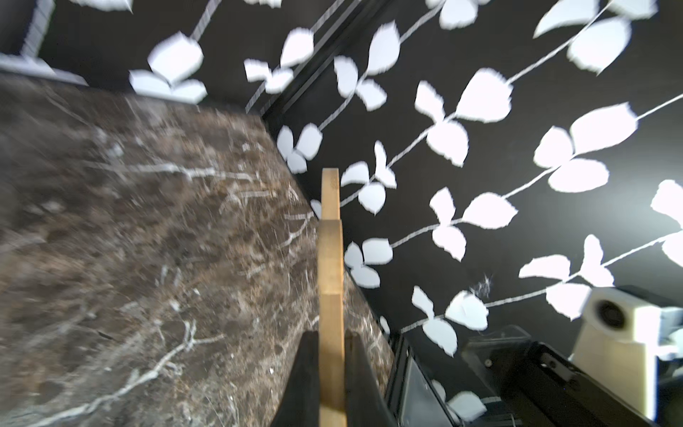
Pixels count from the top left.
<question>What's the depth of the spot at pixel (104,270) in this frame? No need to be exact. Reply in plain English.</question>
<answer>The distance from the camera to the spot at pixel (104,270) is 0.27 m.</answer>
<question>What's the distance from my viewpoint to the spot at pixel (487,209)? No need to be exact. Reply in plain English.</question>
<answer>The distance between the camera and the spot at pixel (487,209) comes out to 0.56 m.</answer>
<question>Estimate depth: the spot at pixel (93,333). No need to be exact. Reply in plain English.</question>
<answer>The spot at pixel (93,333) appears at a camera distance of 0.24 m.</answer>
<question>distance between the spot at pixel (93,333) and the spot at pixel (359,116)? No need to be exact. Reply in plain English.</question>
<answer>In the real scene, the spot at pixel (93,333) and the spot at pixel (359,116) are separated by 0.61 m, point to point.</answer>
